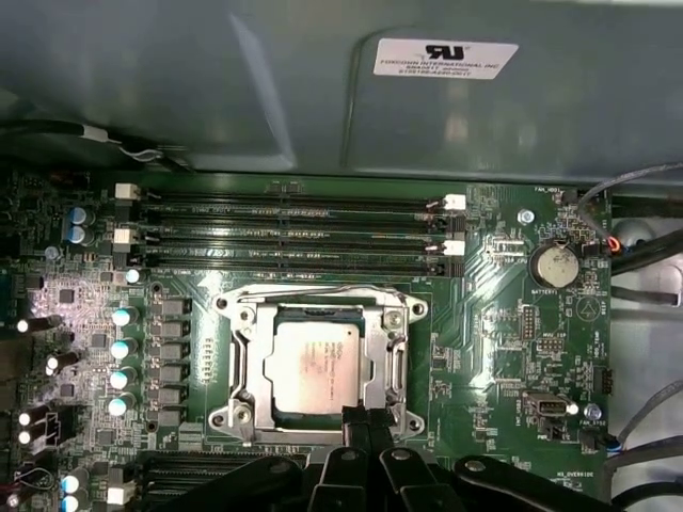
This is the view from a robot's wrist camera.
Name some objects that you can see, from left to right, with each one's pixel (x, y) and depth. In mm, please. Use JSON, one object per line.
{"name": "silver cylindrical capacitor", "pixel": [31, 433], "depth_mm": 189}
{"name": "silver cylindrical capacitor", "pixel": [37, 413], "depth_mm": 192}
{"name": "silver cylindrical capacitor", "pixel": [56, 363], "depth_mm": 188}
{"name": "silver cylindrical capacitor", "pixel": [76, 235], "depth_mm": 194}
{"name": "silver cylindrical capacitor", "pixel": [78, 216], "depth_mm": 194}
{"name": "silver cylindrical capacitor", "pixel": [78, 479], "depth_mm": 192}
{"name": "silver cylindrical capacitor", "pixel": [117, 406], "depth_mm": 192}
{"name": "silver cylindrical capacitor", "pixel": [122, 348], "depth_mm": 193}
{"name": "silver cylindrical capacitor", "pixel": [123, 378], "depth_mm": 192}
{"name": "silver cylindrical capacitor", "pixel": [124, 316], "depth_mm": 193}
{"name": "green computer motherboard", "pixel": [205, 324], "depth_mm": 202}
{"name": "metal CPU socket bracket", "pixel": [312, 349], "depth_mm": 195}
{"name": "black cable", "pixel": [583, 213], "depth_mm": 193}
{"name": "black cable", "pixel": [637, 419], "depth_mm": 168}
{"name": "black cable", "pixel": [638, 260], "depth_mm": 216}
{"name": "black cable", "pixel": [660, 454], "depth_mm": 167}
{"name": "black cable", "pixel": [666, 299], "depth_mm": 223}

